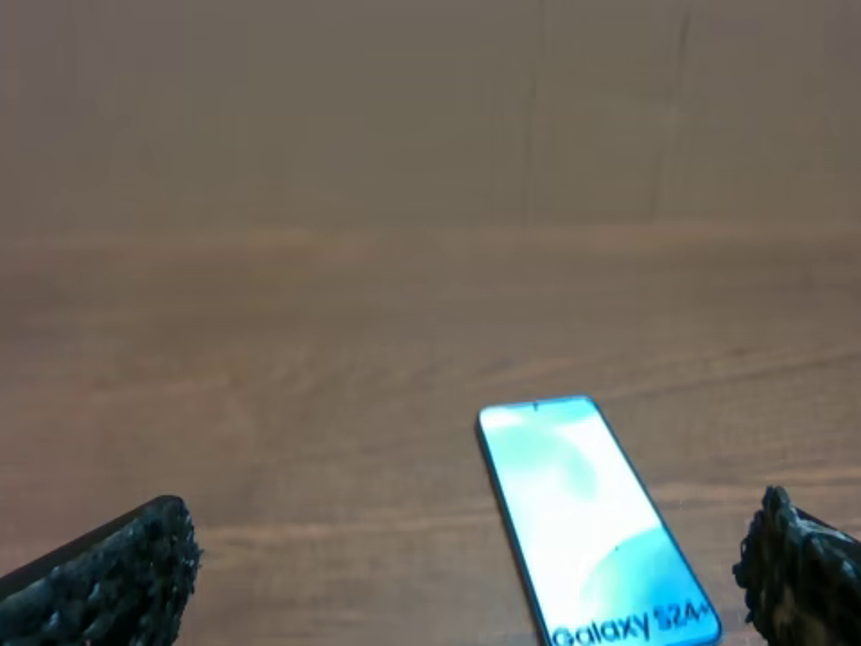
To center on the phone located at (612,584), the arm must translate right.
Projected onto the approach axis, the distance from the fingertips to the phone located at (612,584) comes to 11 cm.
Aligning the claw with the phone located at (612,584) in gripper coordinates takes 6 cm right and 14 cm down.
